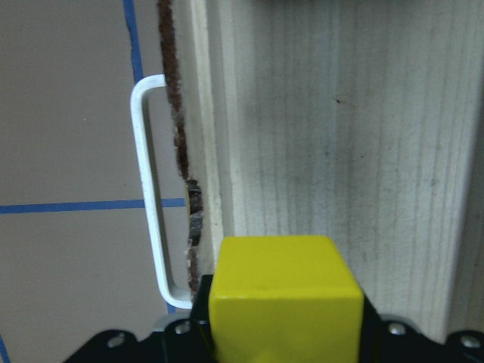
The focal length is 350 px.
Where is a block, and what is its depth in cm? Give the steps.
Position in the image: (283, 299)
Edge pixels: (209, 299), (363, 299)
Apparent span = 363 - 209 = 154 px
Physical span ≈ 5.0 cm
Depth = focal length × physical span / apparent span = 350 × 5.0 / 154 = 11.4 cm
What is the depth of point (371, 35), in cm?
22.4
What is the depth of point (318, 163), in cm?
25.3
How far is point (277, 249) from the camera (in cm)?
14.2
